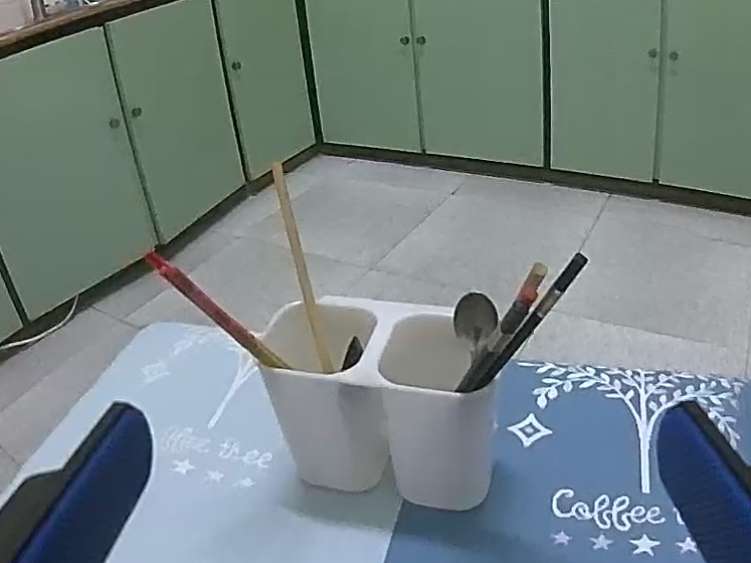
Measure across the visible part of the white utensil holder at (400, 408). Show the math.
Real size: about 14.0 cm
Edge pixels: (266, 387), (493, 414)
Size in pixels = sqrt((493 - 266)^2 + (414 - 387)^2) = 229 px
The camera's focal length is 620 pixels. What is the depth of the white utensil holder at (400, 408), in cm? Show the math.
Depth = focal length * real size / size in pixels = 620 * 14.0 / 229 = 37.9 cm
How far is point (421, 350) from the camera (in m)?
0.394
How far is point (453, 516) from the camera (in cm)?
39.2
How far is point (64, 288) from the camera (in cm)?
153.0
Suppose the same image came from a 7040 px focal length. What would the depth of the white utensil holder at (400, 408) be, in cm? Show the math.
Depth = focal length * real size / size in pixels = 7040 * 14.0 / 229 = 430.4 cm
